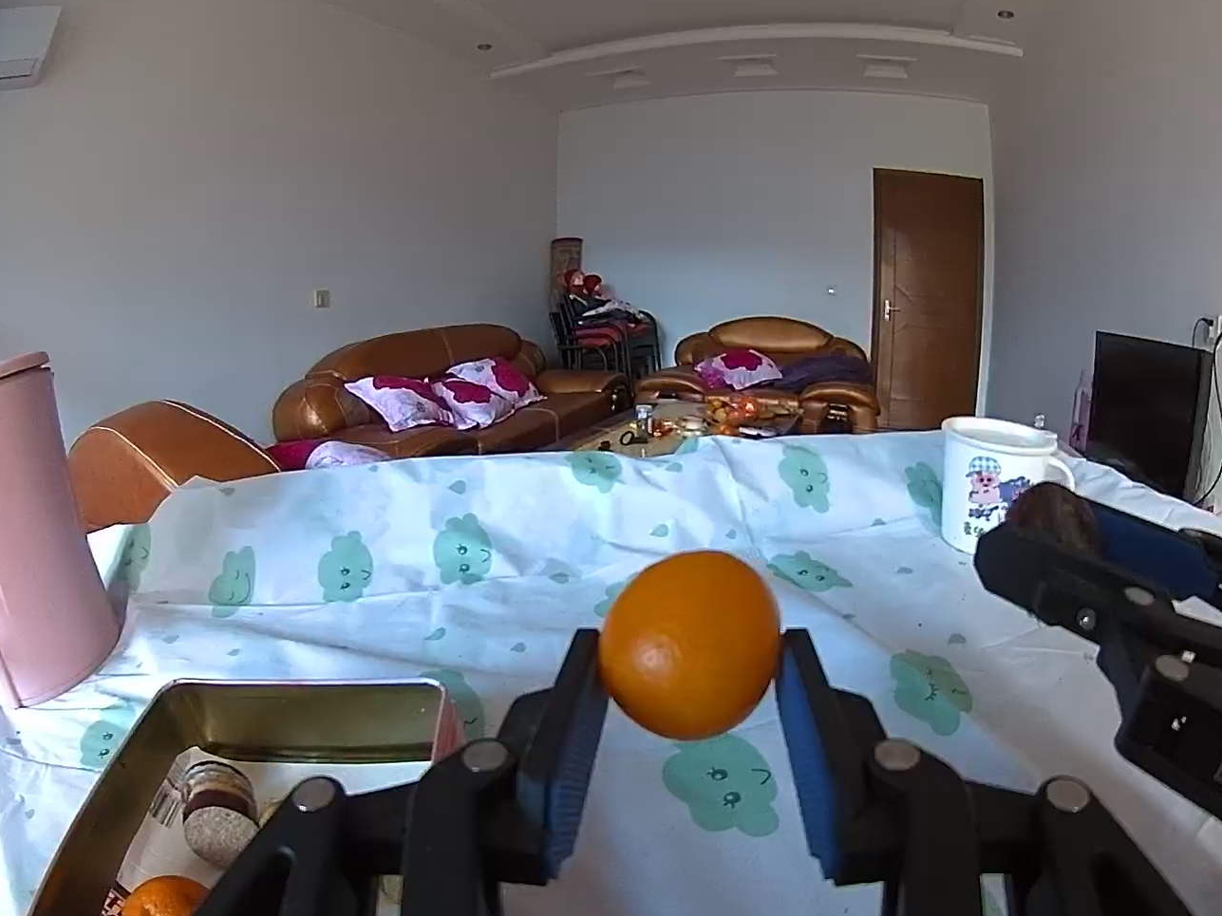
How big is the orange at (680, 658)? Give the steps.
True size ≈ 3.8 cm
Edge pixels: (639, 722), (744, 563)
Apparent size = √((744 − 639)² + (722 − 563)²) = 191 px
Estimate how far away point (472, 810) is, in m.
0.065
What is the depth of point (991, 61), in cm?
266.3
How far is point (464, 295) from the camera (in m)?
3.484
